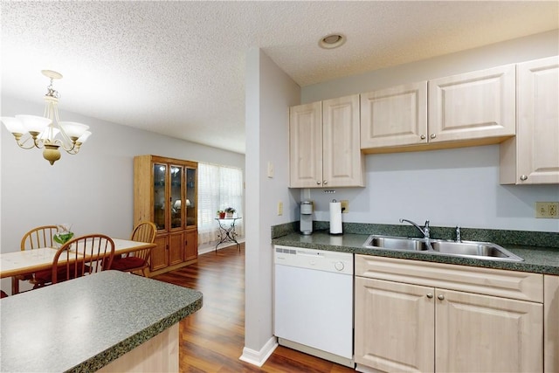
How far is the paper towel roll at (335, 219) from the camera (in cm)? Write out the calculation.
Opposite edges: (336, 200), (336, 234)
Actual size ≈ 29.9 cm
Apparent size = 234 - 200 = 34 px
Focal length ≈ 250 px
Distance from the camera = focal length · actual size / apparent size = 250 · 29.9 / 34 = 219.9 cm
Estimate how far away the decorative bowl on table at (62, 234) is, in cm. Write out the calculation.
Opposite edges: (53, 240), (70, 228)
Actual size ≈ 20.2 cm
Apparent size = √((70 - 53)² + (240 - 228)²) = 21 px
Distance from the camera = focal length · actual size / apparent size = 250 · 20.2 / 21 = 240.5 cm
